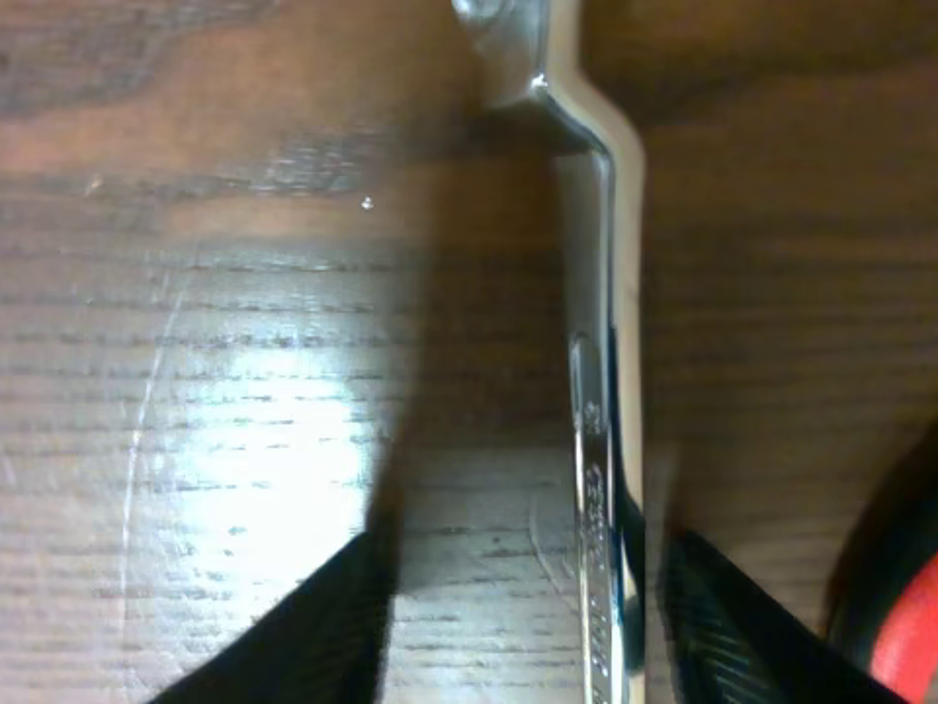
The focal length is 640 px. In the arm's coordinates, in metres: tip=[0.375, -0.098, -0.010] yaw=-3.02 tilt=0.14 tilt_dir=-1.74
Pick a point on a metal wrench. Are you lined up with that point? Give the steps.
Metal wrench: at (596, 135)
Where the gripper would land: (521, 565)
Offset right in the picture ≈ 0.010 m
Offset up in the picture ≈ 0.063 m
Picture right, in the arm's axes = (cos(yaw), sin(yaw)) = (cos(-3.02), sin(-3.02)) = (-0.993, -0.121)
Picture up, in the arm's axes = (-sin(yaw), cos(yaw)) = (0.121, -0.993)
Move = offset right × picture right + offset up × picture up = 0.010 × (-0.993, -0.121) + 0.063 × (0.121, -0.993) = (-0.002, -0.064) m
New position = tip + move = (0.375, -0.098) + (-0.002, -0.064) = (0.373, -0.162) m
Distance to move = √((-0.002)² + (-0.064)²) = 0.064 m
Lined up (within 0.02 m)? 0.064 ≥ 0.02, so no
